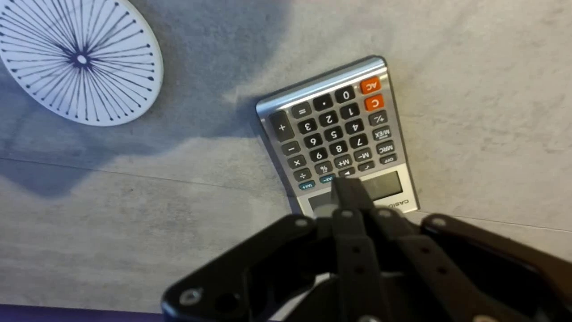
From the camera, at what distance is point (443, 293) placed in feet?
0.26

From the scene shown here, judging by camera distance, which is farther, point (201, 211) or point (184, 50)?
point (201, 211)

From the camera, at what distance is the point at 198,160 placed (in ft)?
0.92

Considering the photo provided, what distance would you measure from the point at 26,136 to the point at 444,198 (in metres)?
0.37

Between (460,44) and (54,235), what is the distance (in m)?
0.40

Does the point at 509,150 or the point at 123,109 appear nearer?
the point at 123,109

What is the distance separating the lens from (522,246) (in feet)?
0.35

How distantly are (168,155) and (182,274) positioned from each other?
0.531ft

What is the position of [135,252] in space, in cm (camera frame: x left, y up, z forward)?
(16.0, -9.4, 34.6)

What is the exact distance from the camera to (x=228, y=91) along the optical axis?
247 mm

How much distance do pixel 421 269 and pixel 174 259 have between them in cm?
31.8

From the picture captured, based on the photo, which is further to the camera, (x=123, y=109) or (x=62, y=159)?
(x=62, y=159)

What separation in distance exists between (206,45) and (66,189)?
189 mm

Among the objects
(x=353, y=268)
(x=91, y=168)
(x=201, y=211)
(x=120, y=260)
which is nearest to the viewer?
(x=353, y=268)

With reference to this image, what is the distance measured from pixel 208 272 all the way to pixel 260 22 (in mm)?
178

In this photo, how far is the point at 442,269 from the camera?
0.09 metres

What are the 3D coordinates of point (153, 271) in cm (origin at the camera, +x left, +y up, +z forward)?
(14.8, -12.1, 36.5)

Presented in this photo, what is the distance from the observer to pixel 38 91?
238 millimetres

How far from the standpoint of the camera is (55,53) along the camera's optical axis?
0.734 ft

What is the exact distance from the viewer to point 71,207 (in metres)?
0.31

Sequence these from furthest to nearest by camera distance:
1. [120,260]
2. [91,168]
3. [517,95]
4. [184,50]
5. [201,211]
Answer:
1. [120,260]
2. [201,211]
3. [91,168]
4. [517,95]
5. [184,50]

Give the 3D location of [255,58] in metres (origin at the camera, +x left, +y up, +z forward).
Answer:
(0.022, 0.075, 0.234)

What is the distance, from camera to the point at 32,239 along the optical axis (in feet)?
1.08
